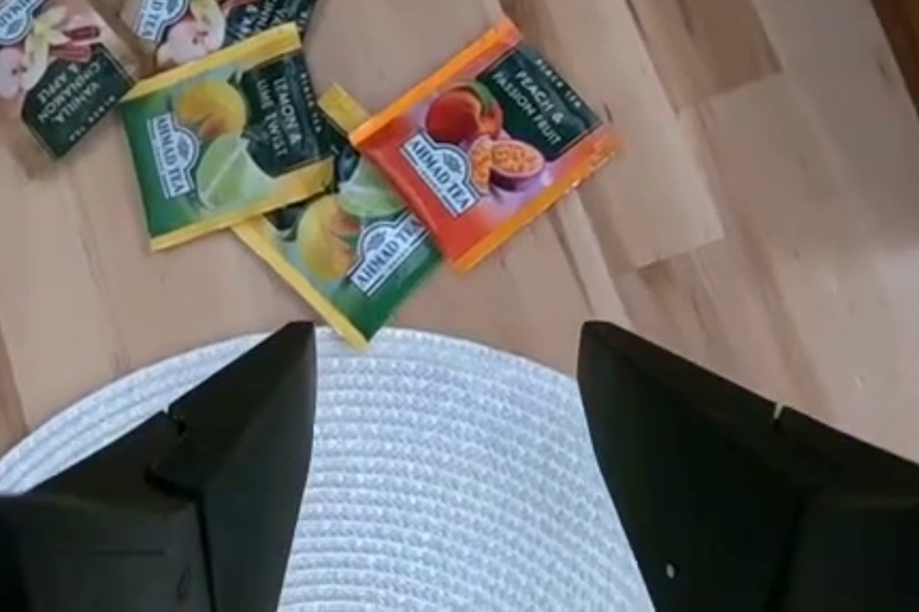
> The camera is staying still. Which way should the brown cinnamon-apple tea packet @ (47, 60) move so it's centred from side to side in the photo?
right
> If someone slid the yellow-green packet @ (222, 114) over to the green packet @ (346, 242), would it travel up or down in the frame?
down
> Is the yellow-green packet @ (222, 114) narrow enough to go between the gripper's fingers at their full opening of 0.11 m? Reply YES or NO.
YES.
> Given a 0.2 m finger opening, is the orange packet @ (489, 141) too wide? Reply YES or NO.
NO.
> Which way along the image's horizontal axis does the brown cinnamon-apple tea packet @ (47, 60) need to go to meet the green packet @ (346, 242)? Reply with left or right.
right
> To land on the green packet @ (346, 242), should the brown cinnamon-apple tea packet @ (47, 60) move up or down on screen?
down
> For a robot that picked up the brown cinnamon-apple tea packet @ (47, 60), which way would it carry it to reach the orange packet @ (489, 141), left or right in the frame?
right
> quick one: does the yellow-green packet @ (222, 114) move right or left to get to the brown cinnamon-apple tea packet @ (47, 60)?
left
